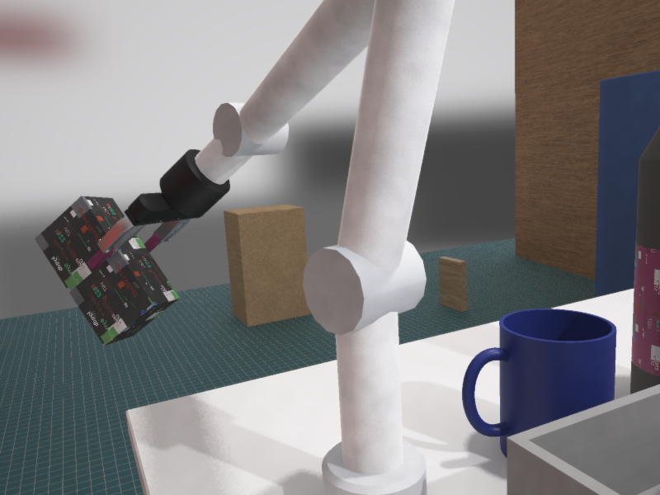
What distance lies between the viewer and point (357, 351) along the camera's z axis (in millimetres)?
358

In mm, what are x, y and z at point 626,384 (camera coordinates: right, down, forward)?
(310, 143, 563)

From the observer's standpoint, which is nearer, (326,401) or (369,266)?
(369,266)

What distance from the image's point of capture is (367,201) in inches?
12.98

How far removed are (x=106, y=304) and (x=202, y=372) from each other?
2185mm

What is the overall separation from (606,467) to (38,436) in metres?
2.362

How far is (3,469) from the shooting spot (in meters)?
1.952

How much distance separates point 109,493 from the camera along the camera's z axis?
1.771 m

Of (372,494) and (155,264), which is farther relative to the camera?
(155,264)

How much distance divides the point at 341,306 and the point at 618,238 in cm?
157.1

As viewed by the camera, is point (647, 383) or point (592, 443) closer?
point (592, 443)

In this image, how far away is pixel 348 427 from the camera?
0.374 meters

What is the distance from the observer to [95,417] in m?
2.317

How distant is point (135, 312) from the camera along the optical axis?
66.1 centimetres

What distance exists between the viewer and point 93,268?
653mm

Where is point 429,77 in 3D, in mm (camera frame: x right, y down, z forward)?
(56, -96, 305)

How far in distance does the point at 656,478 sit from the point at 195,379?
249.8 centimetres
